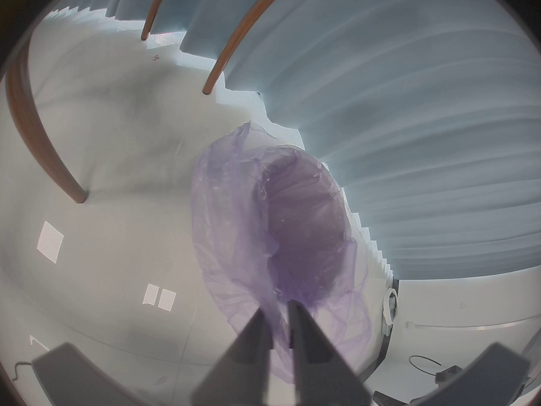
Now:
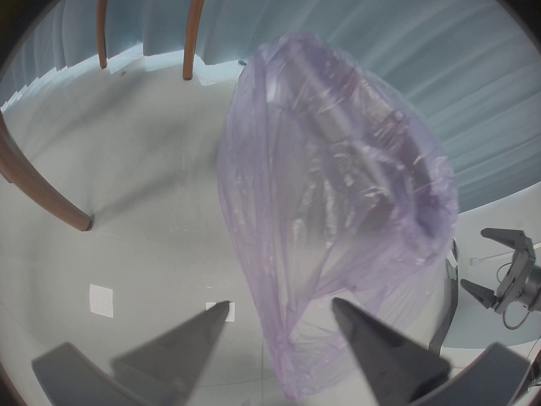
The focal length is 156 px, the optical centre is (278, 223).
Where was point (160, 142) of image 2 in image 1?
[160, 150]
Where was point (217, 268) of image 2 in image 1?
[170, 269]
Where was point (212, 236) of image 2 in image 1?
[175, 244]
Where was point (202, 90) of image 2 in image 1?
[214, 108]
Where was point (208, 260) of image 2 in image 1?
[166, 261]
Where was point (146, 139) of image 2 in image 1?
[150, 141]
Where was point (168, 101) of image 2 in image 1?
[181, 110]
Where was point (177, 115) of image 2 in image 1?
[183, 128]
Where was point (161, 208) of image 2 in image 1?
[143, 208]
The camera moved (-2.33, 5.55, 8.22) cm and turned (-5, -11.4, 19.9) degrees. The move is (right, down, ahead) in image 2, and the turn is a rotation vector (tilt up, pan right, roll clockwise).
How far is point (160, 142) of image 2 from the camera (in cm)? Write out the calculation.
Match in image 1: (160, 150)
Lens distortion: too large to triangulate
Depth ≈ 23.5 cm
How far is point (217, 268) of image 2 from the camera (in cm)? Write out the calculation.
Match in image 1: (170, 269)
Lens distortion: too large to triangulate
Depth ≈ 23.5 cm
